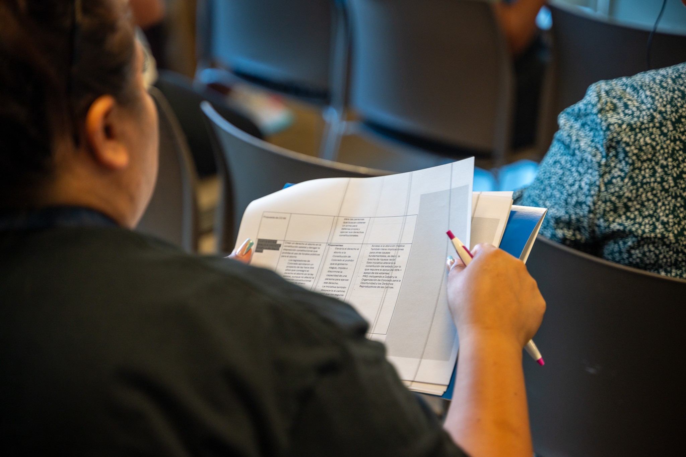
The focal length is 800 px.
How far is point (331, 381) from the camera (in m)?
0.516
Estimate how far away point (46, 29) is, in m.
0.534
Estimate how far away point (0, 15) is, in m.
0.519
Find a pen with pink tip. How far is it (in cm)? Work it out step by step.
Location: (466, 261)
Endpoints: (448, 231), (542, 364)
Apparent size = sqrt((542 - 448)^2 + (364 - 231)^2) = 163 px
Real size: about 14.6 cm
Distance = focal length * real size / apparent size = 800 * 14.6 / 163 = 71.7 cm
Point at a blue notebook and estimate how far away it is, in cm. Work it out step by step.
Location: (515, 245)
Endpoints: (444, 398), (532, 207)
Apparent size = sqrt((532 - 444)^2 + (398 - 207)^2) = 210 px
Real size: about 19.4 cm
Distance = focal length * real size / apparent size = 800 * 19.4 / 210 = 73.9 cm
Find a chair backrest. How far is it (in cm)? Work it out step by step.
Location: (261, 173)
Endpoints: (221, 175), (390, 171)
Apparent size = sqrt((390 - 221)^2 + (175 - 171)^2) = 169 px
Real size: about 21.7 cm
Distance = focal length * real size / apparent size = 800 * 21.7 / 169 = 102.7 cm
